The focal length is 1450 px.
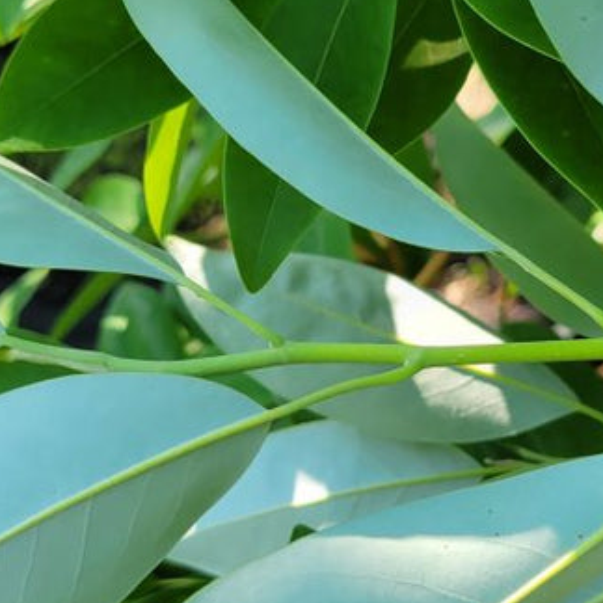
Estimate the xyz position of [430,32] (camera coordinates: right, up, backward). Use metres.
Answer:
(0.04, 0.09, -0.51)

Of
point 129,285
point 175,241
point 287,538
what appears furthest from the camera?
point 129,285

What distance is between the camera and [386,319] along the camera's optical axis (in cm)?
48

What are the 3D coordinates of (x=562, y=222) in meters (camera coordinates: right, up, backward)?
(0.09, 0.03, -0.50)

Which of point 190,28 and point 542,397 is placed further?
point 542,397

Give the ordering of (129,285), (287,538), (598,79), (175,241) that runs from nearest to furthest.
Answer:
(598,79) → (287,538) → (175,241) → (129,285)

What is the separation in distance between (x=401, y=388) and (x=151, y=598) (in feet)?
0.40

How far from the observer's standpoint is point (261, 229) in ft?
1.45

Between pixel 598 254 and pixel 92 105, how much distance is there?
7.0 inches

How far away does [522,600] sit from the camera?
283 mm

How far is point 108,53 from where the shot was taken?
478mm

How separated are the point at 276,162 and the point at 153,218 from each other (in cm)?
16

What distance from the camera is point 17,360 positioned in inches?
20.8

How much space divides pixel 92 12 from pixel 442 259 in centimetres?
39

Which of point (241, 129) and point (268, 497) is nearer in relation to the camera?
point (241, 129)

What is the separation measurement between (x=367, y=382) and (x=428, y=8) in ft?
0.70

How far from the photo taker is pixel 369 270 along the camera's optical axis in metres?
0.49

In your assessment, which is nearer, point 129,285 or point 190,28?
point 190,28

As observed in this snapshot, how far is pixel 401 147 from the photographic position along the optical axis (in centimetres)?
50

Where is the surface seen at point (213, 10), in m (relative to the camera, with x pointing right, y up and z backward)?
(-0.02, 0.08, -0.41)

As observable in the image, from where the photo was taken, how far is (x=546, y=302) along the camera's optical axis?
1.46 feet

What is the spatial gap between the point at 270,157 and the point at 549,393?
0.49ft

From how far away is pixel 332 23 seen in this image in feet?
1.58
